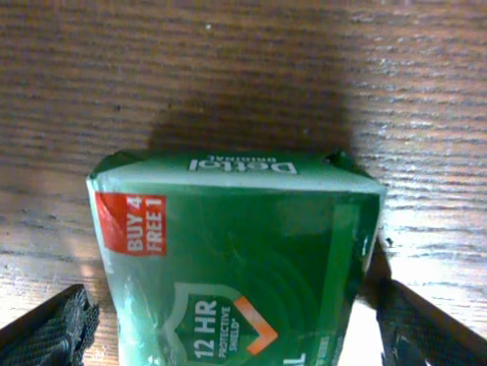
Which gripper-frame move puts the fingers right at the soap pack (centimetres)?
0.3 cm right; 3.6 cm up; 2.3 cm back.
